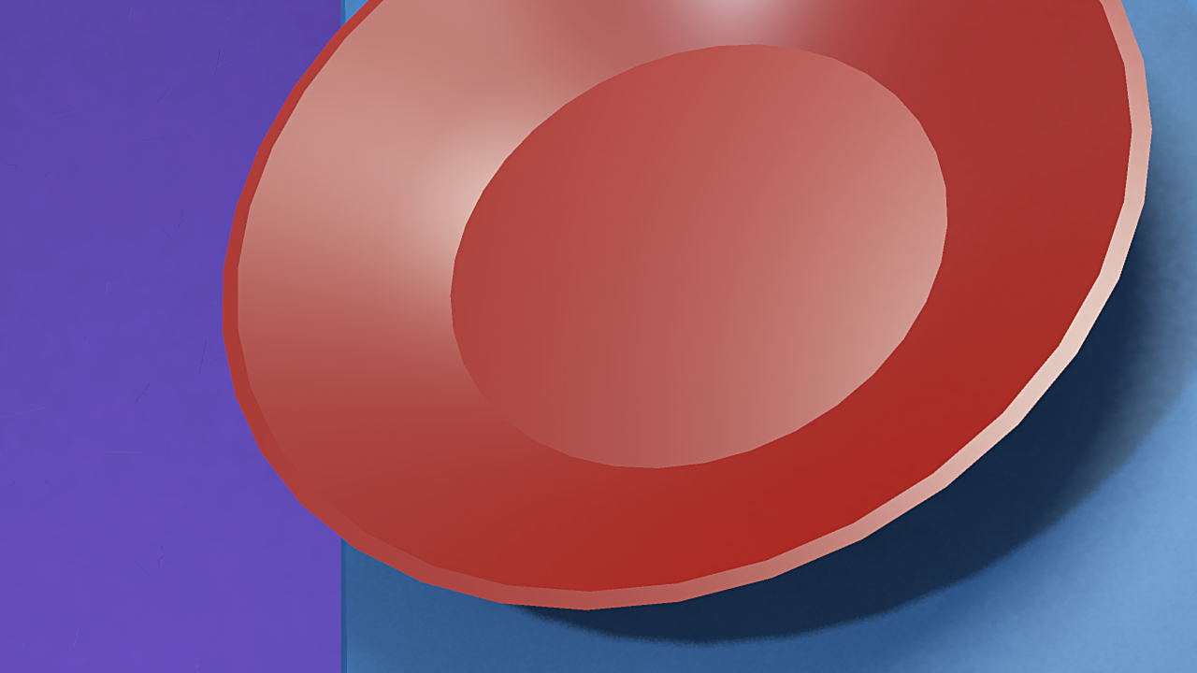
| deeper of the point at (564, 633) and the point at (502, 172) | point at (502, 172) |
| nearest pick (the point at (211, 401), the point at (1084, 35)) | point at (1084, 35) |
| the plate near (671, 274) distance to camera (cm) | 35 |
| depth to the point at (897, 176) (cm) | 35 |
